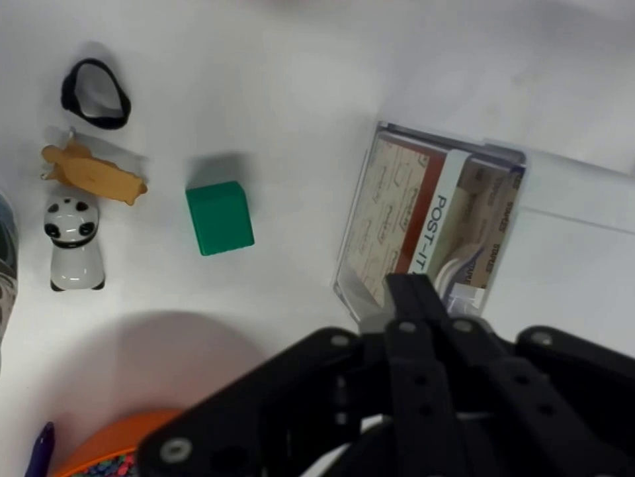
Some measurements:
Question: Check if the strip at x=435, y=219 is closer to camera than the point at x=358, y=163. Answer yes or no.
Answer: yes

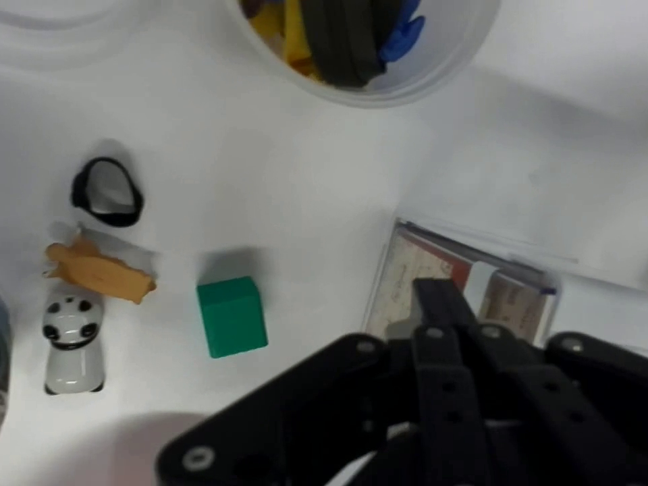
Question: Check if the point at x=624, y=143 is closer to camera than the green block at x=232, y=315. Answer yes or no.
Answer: no

